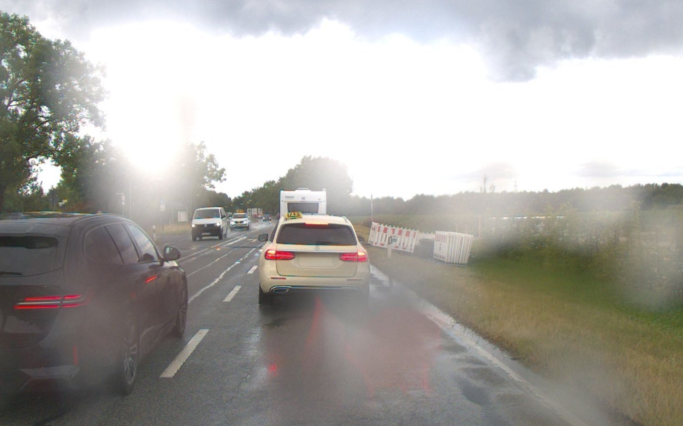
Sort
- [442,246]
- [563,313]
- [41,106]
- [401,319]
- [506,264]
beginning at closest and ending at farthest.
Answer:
[401,319], [563,313], [506,264], [442,246], [41,106]

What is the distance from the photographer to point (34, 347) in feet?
15.5

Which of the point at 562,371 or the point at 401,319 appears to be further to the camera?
the point at 401,319

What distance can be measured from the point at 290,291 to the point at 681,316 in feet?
22.2

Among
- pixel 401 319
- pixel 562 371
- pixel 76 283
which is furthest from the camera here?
pixel 401 319

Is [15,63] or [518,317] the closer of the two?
[518,317]

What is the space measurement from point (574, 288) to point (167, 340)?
1217 centimetres

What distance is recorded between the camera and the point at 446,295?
13292 millimetres

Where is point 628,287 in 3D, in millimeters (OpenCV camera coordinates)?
(6219, 1537, 16792)

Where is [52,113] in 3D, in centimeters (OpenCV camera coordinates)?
(-1487, -491, 3860)

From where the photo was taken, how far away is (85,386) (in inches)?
192

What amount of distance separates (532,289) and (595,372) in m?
10.9

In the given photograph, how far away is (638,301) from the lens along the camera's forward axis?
602 inches

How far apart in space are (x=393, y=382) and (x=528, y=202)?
19.3m

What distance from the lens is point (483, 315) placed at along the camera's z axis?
10.8 metres

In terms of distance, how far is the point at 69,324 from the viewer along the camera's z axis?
4924 millimetres

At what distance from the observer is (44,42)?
43946 millimetres

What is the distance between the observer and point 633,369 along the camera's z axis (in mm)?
7135

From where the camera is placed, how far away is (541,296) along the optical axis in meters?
16.0

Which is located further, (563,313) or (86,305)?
(563,313)

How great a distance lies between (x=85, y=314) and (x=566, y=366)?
4569 millimetres

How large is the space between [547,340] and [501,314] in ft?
6.98

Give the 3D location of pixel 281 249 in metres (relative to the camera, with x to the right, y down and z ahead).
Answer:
(-0.92, 0.54, 11.68)
